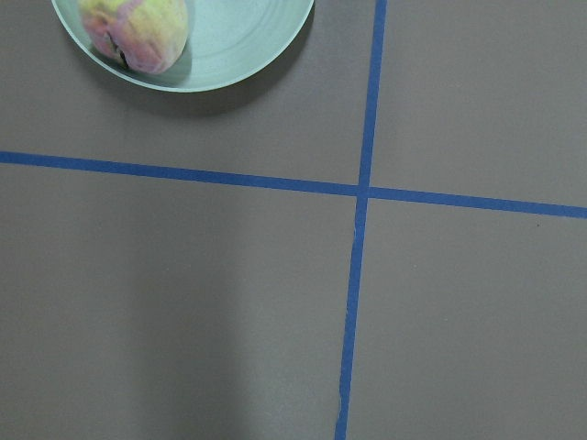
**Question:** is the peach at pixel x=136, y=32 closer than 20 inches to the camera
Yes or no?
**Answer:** Yes.

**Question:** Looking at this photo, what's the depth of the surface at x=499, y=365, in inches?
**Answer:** 15.6 inches.

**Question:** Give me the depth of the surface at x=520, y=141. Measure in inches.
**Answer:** 15.4 inches.

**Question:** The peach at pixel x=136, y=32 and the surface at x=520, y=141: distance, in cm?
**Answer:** 34.3 centimeters.

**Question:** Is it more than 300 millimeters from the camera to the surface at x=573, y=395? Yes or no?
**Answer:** Yes.

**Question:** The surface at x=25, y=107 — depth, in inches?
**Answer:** 14.6 inches.

